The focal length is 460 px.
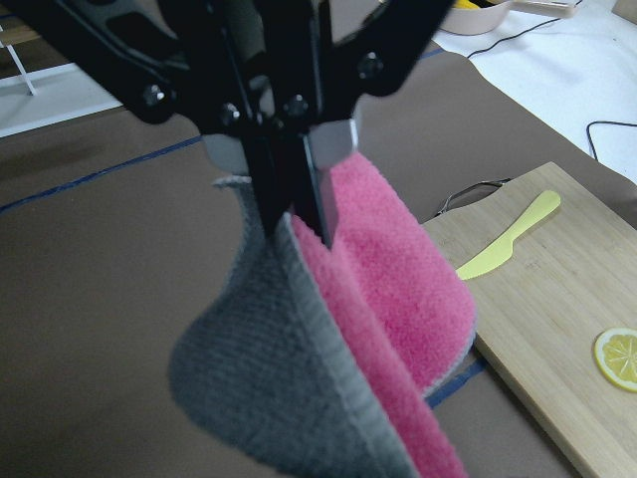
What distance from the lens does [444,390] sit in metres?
0.397

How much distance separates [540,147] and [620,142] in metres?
0.232

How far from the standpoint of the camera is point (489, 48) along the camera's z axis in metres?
0.894

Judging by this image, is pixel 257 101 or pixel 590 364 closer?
pixel 257 101

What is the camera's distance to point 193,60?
12.6 centimetres

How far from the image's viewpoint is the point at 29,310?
42.1cm

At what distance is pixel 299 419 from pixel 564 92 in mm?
881

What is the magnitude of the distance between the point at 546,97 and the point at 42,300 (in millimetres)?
814

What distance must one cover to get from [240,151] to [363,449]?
9.2 cm

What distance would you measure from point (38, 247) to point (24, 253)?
0.013 metres

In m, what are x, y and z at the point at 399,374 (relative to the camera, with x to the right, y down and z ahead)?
(0.024, 0.041, 0.137)

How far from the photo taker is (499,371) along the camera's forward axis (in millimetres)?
405

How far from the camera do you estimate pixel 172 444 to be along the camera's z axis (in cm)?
35.9

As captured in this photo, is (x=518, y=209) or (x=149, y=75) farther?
(x=518, y=209)

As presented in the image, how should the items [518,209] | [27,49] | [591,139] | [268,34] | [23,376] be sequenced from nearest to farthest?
[268,34]
[23,376]
[518,209]
[27,49]
[591,139]

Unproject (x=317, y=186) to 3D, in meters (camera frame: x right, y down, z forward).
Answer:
(-0.001, -0.016, 0.144)

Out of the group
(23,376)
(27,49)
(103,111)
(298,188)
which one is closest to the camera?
(298,188)

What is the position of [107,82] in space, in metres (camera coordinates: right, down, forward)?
(-0.058, -0.043, 0.127)

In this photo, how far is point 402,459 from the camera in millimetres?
113

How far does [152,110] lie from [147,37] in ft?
0.075

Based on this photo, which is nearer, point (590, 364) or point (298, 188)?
point (298, 188)

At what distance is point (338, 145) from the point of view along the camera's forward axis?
0.451 ft

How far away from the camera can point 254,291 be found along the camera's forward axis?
0.458 ft
